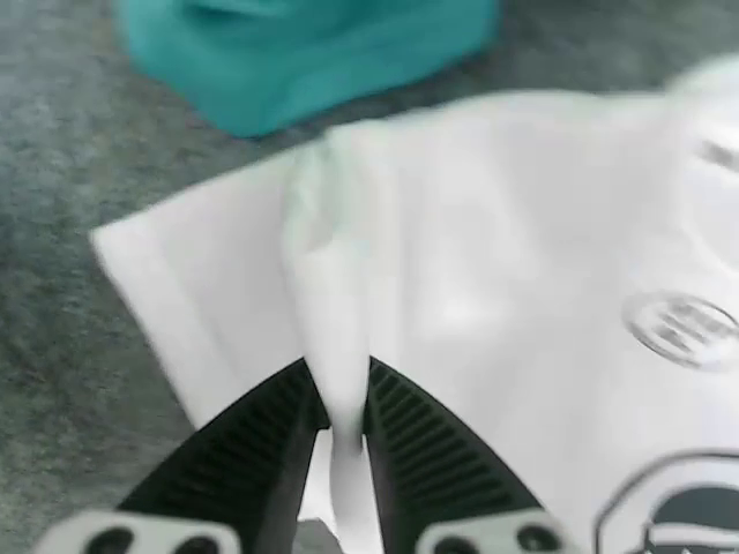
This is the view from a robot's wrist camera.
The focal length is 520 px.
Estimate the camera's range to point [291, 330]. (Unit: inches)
6.3 inches

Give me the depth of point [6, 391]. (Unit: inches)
6.4 inches

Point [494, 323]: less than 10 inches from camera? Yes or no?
yes

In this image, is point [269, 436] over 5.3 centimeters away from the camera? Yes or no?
yes

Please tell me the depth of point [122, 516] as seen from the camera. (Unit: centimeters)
7.3 centimeters

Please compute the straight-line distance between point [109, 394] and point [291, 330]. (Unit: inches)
2.5 inches

